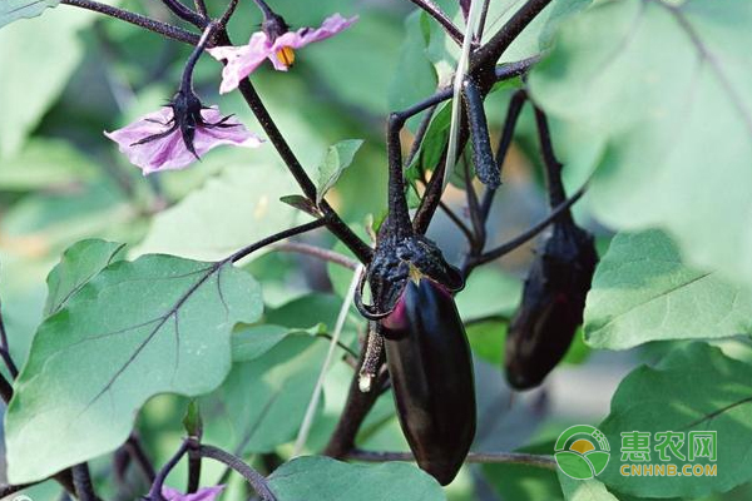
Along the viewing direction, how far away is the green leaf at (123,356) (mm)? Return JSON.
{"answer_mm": 578}
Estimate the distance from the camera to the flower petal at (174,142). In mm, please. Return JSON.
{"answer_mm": 606}
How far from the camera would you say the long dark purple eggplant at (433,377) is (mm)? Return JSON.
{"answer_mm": 588}
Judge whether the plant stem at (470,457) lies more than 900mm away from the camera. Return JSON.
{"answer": false}
